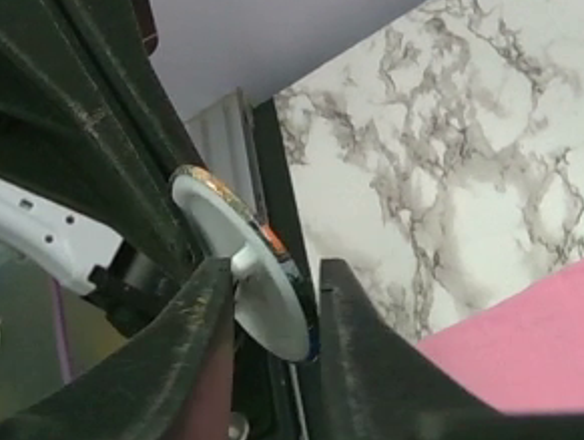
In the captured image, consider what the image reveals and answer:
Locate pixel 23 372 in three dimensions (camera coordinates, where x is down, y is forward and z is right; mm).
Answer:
(147, 778, -260)

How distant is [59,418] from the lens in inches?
3.06

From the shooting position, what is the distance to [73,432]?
7.3 centimetres

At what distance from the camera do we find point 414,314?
1.848ft

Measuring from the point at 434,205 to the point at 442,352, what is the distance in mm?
124

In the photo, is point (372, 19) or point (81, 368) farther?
point (372, 19)

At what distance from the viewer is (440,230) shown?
589mm

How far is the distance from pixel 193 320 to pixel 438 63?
613 millimetres

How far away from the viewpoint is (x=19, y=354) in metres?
0.80

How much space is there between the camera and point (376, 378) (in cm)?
8.9

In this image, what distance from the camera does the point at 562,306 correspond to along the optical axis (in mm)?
500

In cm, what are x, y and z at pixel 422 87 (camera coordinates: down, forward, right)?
(-11.6, 68.3, 11.4)

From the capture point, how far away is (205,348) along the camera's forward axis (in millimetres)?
101

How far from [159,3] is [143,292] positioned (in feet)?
1.08

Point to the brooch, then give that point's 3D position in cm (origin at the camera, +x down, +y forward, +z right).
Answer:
[245,264], at (0.8, 13.9, -0.8)

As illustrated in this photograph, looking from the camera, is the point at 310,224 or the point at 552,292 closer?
the point at 552,292

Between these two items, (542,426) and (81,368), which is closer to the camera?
(542,426)

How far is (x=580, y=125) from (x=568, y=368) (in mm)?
187
